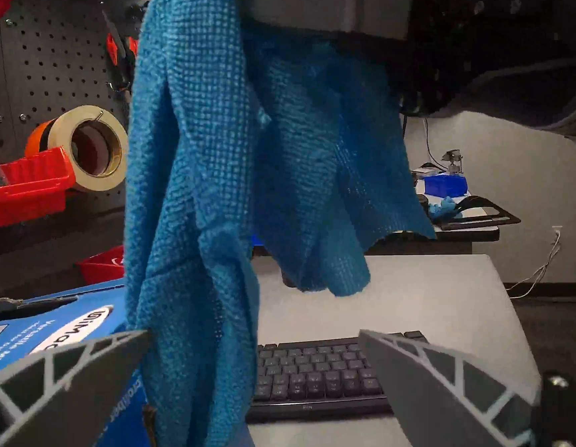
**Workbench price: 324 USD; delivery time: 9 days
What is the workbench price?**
The workbench price is 324 USD.

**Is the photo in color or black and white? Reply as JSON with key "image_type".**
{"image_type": "color"}

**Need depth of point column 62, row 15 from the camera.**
46.6 centimeters

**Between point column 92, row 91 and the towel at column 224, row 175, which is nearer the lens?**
the towel at column 224, row 175

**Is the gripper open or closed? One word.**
Open

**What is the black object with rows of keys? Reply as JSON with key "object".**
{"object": "keyboard"}

